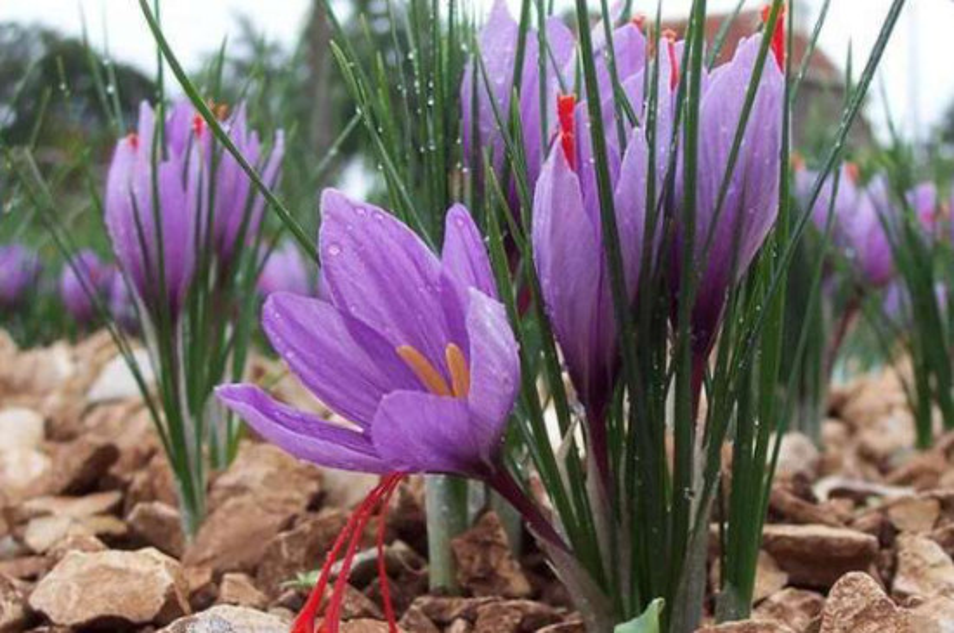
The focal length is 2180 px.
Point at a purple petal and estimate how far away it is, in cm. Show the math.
Location: (384, 276)
Edge pixels: (321, 196), (443, 365)
Apparent size = √((443 − 321)² + (365 − 196)²) = 208 px
Real size ≈ 3.0 cm
Distance from the camera = focal length × real size ÷ apparent size = 2180 × 3.0 ÷ 208 = 31.4 cm
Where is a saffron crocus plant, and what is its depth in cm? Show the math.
Location: (189, 276)
Edge pixels: (182, 103), (193, 533)
Apparent size = √((193 − 182)² + (533 − 103)²) = 430 px
Real size ≈ 9.3 cm
Distance from the camera = focal length × real size ÷ apparent size = 2180 × 9.3 ÷ 430 = 47.1 cm
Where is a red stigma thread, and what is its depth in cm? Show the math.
Location: (568, 127)
Edge pixels: (566, 94), (571, 169)
Apparent size = √((571 − 566)² + (169 − 94)²) = 75 px
Real size ≈ 1.0 cm
Distance from the camera = focal length × real size ÷ apparent size = 2180 × 1.0 ÷ 75 = 29.1 cm
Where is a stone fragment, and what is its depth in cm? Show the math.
Location: (111, 590)
Edge pixels: (30, 595), (186, 587)
Apparent size = √((186 − 30)² + (595 − 587)²) = 156 px
Real size ≈ 2.8 cm
Distance from the camera = focal length × real size ÷ apparent size = 2180 × 2.8 ÷ 156 = 39.1 cm
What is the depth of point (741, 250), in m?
0.323
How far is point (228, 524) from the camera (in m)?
0.449
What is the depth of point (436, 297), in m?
0.311
